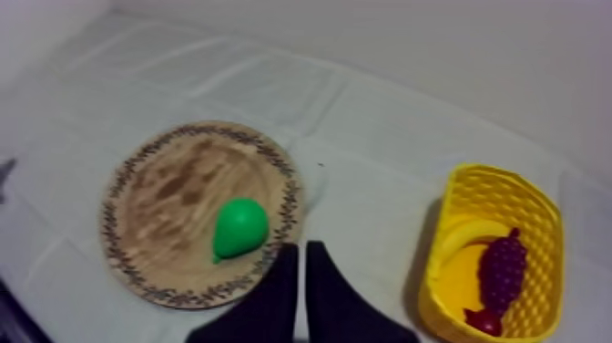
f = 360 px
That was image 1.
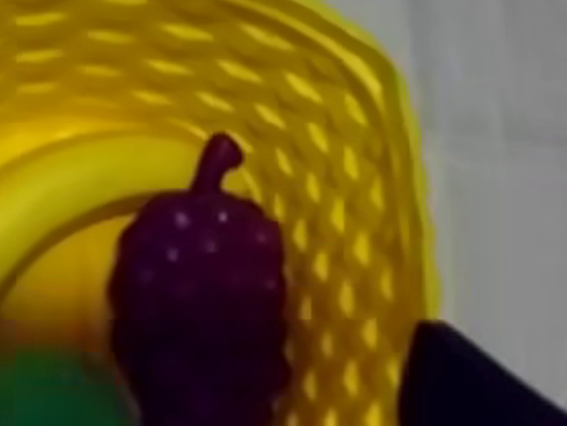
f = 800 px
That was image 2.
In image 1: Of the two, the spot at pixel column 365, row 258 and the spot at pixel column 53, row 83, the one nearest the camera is the spot at pixel column 365, row 258.
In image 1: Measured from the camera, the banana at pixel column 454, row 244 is 434 mm away.
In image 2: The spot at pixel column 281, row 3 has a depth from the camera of 239 mm.
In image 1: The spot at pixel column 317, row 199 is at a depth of 492 mm.
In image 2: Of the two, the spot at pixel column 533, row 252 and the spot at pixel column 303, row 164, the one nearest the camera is the spot at pixel column 303, row 164.
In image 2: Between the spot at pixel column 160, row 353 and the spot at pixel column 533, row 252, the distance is 192 mm.
